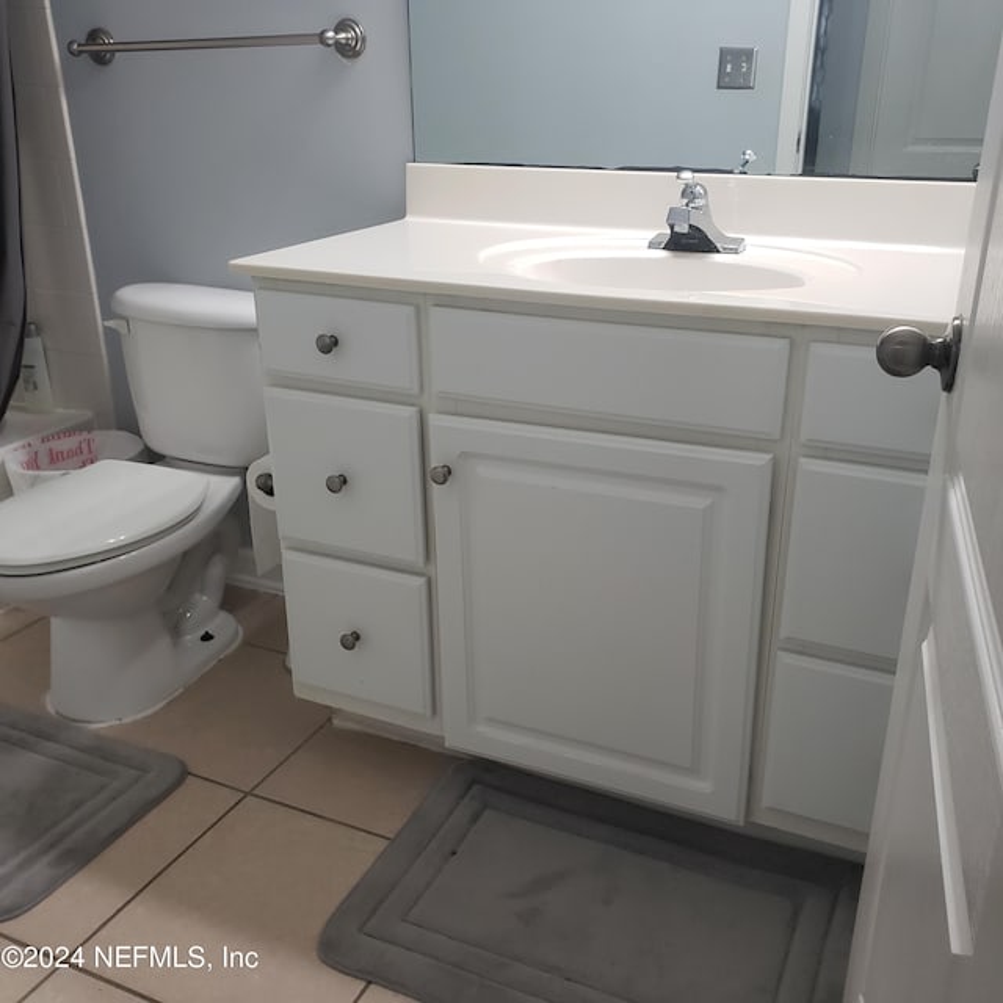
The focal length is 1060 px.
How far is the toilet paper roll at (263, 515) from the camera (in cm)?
190.9
